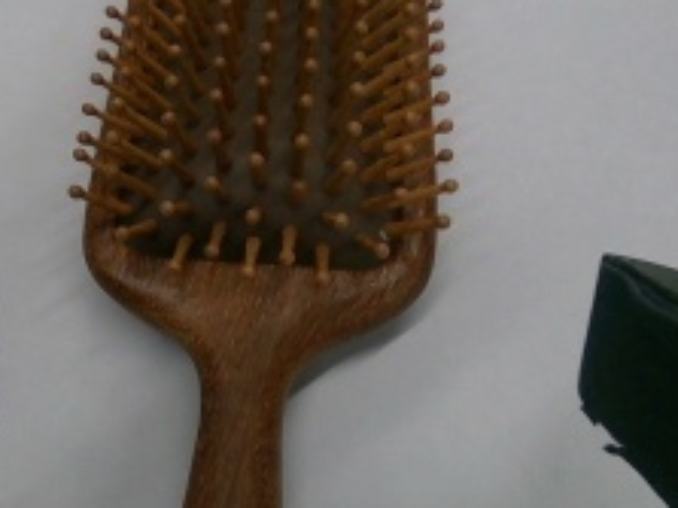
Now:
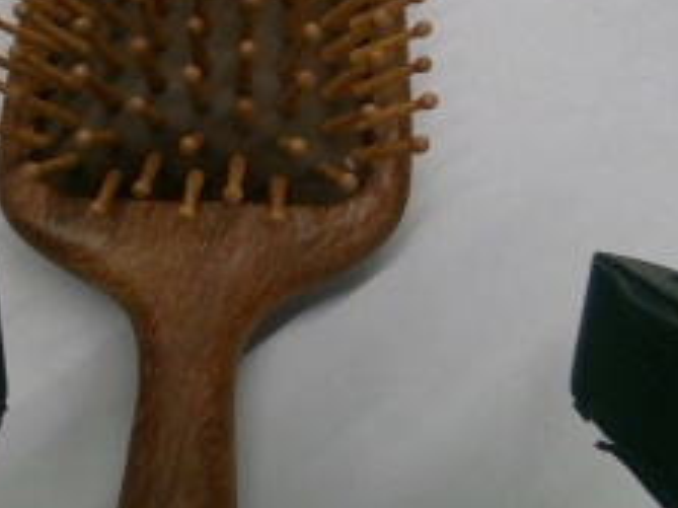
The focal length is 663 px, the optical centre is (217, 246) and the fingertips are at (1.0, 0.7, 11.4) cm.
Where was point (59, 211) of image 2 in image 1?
[137, 267]
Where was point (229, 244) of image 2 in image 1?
[280, 300]
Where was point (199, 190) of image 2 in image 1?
[256, 253]
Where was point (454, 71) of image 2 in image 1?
[473, 161]
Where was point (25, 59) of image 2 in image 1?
[119, 143]
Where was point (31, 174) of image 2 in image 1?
[121, 236]
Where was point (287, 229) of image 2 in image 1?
[329, 289]
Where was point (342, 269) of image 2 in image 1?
[375, 325]
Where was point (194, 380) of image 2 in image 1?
[248, 413]
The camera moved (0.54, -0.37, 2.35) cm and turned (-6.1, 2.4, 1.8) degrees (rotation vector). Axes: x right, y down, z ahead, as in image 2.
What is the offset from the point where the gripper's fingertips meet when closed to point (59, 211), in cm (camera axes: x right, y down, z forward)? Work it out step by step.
Same point in image 1: (137, 267)
Lens distortion: small
Without the rotation = (137, 267) rotated by (6.1, -2.4, -1.8) degrees = (108, 199)
Shift in x = 108 - 59 = 49 px
Pixels from centre = 108 - 217 = -109 px
Depth = (focal length * move right - pixels from centre * move ahead) / shift = (663 * 0.54 - (-109) * 2.35) / 49 = (358.02 - (-256.15)) / 49 = 614.17 / 49 = 12.5 cm
Right of the camera = (x - centre x) * depth / focal length = (59 - 217) * 12.5 / 663 = -3.0 cm
Down from the camera = (y - centre y) * depth / focal length = (211 - 246) * 12.5 / 663 = -0.7 cm
Offset = (right, down, depth) - fingertips = (-3.0, -0.7, 12.5) - (1.0, 0.7, 11.4) = (-4.0, -1.4, 1.1) cm
Is that point where the fingertips would close? no
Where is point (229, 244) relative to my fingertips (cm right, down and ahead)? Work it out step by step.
Same point in image 1: (280, 300)
Lens distortion: small
Without the rotation = (280, 300) rotated by (6.1, -2.4, -1.8) degrees = (252, 228)
Shift in x = 252 - 229 = 23 px
Pixels from centre = 252 - 217 = 35 px
Depth = (focal length * move right - pixels from centre * move ahead) / shift = (663 * 0.54 - 35 * 2.35) / 23 = (358.02 - 82.25) / 23 = 275.77 / 23 = 12.0 cm
Right of the camera = (x - centre x) * depth / focal length = (229 - 217) * 12.0 / 663 = 0.2 cm
Down from the camera = (y - centre y) * depth / focal length = (244 - 246) * 12.0 / 663 = 0.0 cm
Offset = (right, down, depth) - fingertips = (0.2, 0.0, 12.0) - (1.0, 0.7, 11.4) = (-0.8, -0.7, 0.6) cm
Is that point where the fingertips would close? maybe
